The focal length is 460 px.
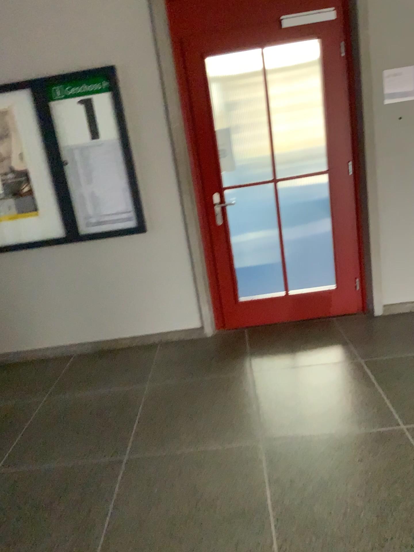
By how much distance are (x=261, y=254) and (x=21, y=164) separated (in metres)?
1.84

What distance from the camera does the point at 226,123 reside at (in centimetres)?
320

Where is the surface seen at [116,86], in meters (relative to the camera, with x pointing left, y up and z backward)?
(0.60, 1.24, -3.10)

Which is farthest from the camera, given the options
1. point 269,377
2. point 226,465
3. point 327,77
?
point 327,77

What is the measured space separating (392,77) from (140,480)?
287cm

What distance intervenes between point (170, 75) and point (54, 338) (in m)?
2.14

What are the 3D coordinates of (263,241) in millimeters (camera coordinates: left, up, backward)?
(-423, 211, -3400)

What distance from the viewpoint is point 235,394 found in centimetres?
269

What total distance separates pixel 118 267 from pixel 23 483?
1644 mm

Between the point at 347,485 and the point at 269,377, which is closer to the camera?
the point at 347,485

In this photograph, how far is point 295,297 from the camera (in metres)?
3.51

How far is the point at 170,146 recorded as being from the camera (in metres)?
3.20

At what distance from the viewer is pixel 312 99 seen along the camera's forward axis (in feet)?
10.3

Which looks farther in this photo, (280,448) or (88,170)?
(88,170)

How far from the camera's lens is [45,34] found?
3.03m

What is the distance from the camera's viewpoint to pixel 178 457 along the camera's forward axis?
7.27 feet

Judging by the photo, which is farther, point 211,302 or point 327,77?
point 211,302

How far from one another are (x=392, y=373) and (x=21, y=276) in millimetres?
2681

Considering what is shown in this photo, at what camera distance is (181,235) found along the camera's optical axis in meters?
3.37

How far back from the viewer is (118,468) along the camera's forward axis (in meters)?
2.19

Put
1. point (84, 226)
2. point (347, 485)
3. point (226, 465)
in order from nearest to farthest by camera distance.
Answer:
point (347, 485) < point (226, 465) < point (84, 226)

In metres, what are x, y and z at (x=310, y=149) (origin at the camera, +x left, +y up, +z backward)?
(-0.74, 0.86, -3.24)

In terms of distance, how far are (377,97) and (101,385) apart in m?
2.66
